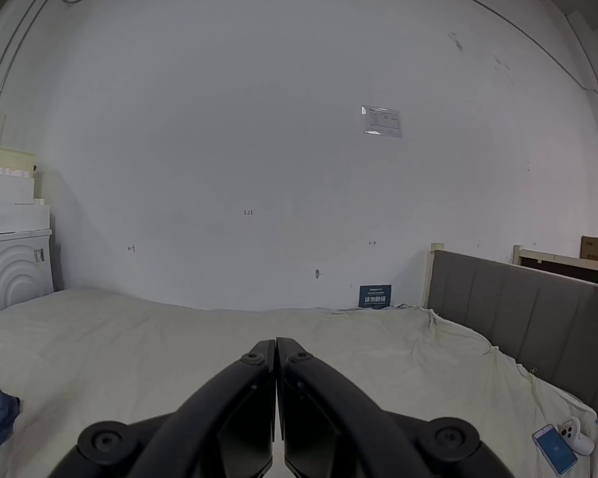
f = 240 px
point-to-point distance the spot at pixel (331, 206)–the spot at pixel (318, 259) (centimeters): 26.2
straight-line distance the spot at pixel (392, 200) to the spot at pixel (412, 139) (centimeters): 37.3
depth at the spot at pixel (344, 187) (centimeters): 114.8
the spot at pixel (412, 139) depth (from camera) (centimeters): 115.7
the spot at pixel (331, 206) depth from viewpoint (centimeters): 115.0
